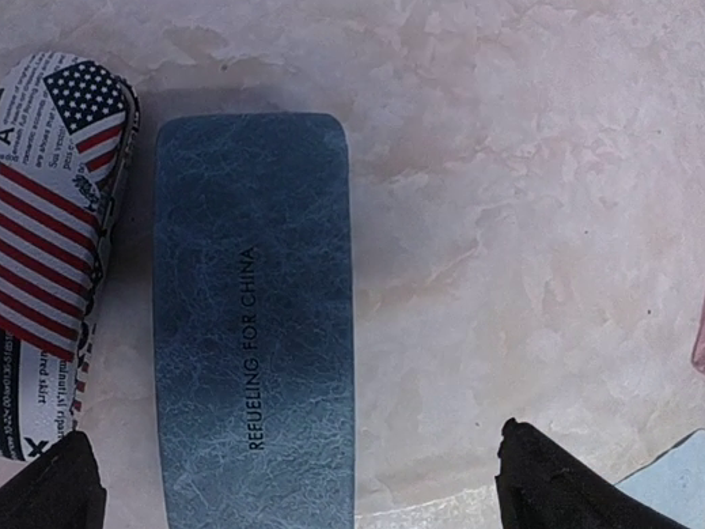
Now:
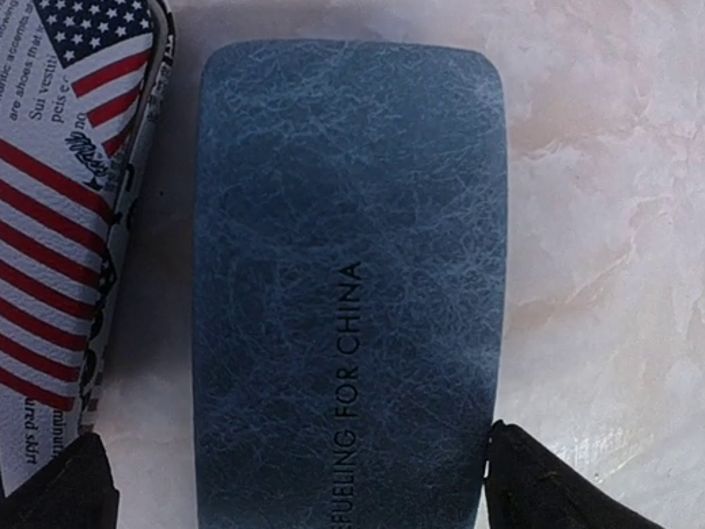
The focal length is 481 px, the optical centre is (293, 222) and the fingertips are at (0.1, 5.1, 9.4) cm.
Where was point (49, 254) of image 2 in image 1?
[61, 252]
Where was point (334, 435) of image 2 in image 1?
[244, 362]
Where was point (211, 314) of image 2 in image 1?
[164, 284]
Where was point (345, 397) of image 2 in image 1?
[249, 335]
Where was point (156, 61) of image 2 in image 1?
[128, 130]
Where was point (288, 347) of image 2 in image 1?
[211, 303]
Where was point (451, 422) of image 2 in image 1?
[321, 352]
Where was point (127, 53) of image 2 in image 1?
[109, 125]
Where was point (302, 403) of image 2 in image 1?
[222, 340]
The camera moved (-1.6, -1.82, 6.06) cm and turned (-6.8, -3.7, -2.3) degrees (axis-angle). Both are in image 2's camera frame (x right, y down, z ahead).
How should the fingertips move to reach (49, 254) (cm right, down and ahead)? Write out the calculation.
Same point in image 1: (61, 252)
Lens distortion: significant, but it mostly cancels in the depth
Without the rotation = (61, 252) rotated by (6.8, 3.7, 2.3) degrees = (98, 186)
Shift in y = 186 - 254 = -68 px
Pixels from centre = 186 - 222 = -36 px
Depth = (focal length × move down - pixels from centre × move ahead) / shift = (481 × (-1.82) - (-36) × 6.06) / (-68) = (-875.42 - (-218.16)) / (-68) = -657.26 / (-68) = 9.7 cm
Right of the camera ≈ -5.4 cm
Down from the camera ≈ 0.7 cm
From the fingertips = (right, down, depth) - fingertips = (-5.4, 0.7, 9.7) - (0.1, 5.1, 9.4) = (-5.5, -4.4, 0.3) cm
Between the fingers? no
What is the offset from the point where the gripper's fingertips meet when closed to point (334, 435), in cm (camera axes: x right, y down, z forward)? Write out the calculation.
Same point in image 1: (244, 362)
Lens distortion: significant, but it mostly cancels in the depth
Without the rotation = (244, 362) rotated by (6.8, 3.7, 2.3) degrees = (272, 300)
Shift in y = 300 - 435 = -135 px
Pixels from centre = 300 - 222 = 78 px
Depth = (focal length × move down - pixels from centre × move ahead) / shift = (481 × (-1.82) - 78 × 6.06) / (-135) = (-875.42 - 472.68) / (-135) = -1348.1 / (-135) = 10.0 cm
Right of the camera ≈ 0.9 cm
Down from the camera ≈ 4.8 cm
From the fingertips = (right, down, depth) - fingertips = (0.9, 4.8, 10.0) - (0.1, 5.1, 9.4) = (0.8, -0.3, 0.6) cm
Between the fingers? maybe
